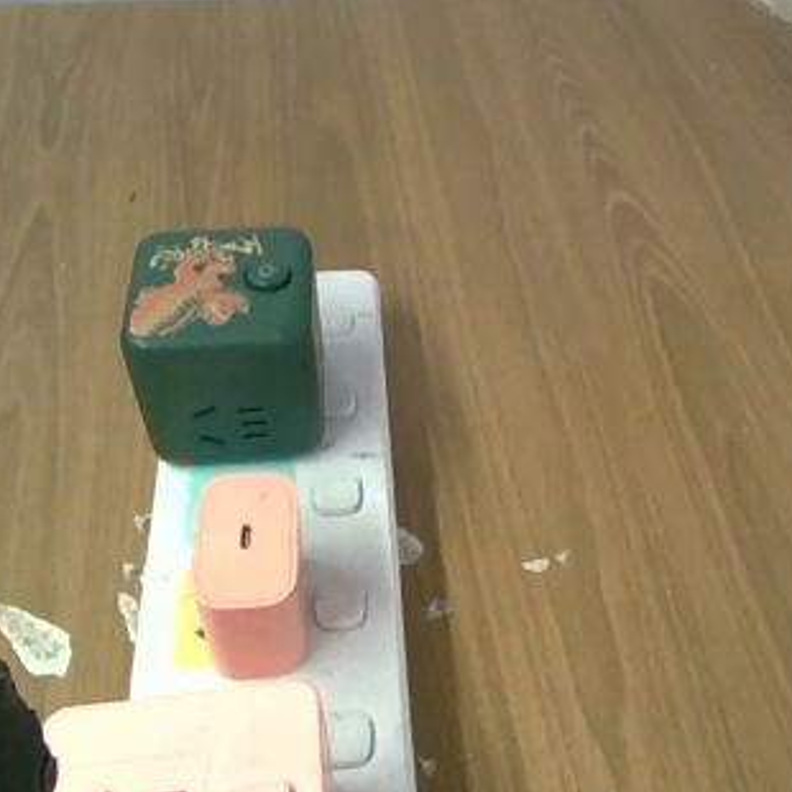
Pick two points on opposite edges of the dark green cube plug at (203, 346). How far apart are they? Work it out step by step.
Actual size ≈ 5.7 cm
Edge pixels: (124, 351), (320, 341)
Apparent size = √((320 − 124)² + (351 − 341)²) = 196 px
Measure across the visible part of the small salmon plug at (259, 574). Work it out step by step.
Actual size ≈ 2.7 cm
Edge pixels: (193, 578), (300, 573)
Apparent size = √((300 − 193)² + (578 − 573)²) = 107 px
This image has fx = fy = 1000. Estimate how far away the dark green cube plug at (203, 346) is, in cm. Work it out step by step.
Depth = focal length × actual size / apparent size = 1000 × 5.7 / 196 = 29.1 cm
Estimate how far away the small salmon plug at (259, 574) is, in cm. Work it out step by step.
Depth = focal length × actual size / apparent size = 1000 × 2.7 / 107 = 25.2 cm
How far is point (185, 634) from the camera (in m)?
0.291
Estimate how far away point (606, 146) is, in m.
0.541
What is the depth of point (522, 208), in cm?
49.6
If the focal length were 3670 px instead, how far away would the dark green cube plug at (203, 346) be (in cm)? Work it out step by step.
Depth = focal length × actual size / apparent size = 3670 × 5.7 / 196 = 106.7 cm
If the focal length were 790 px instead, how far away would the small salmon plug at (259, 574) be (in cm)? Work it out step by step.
Depth = focal length × actual size / apparent size = 790 × 2.7 / 107 = 19.9 cm
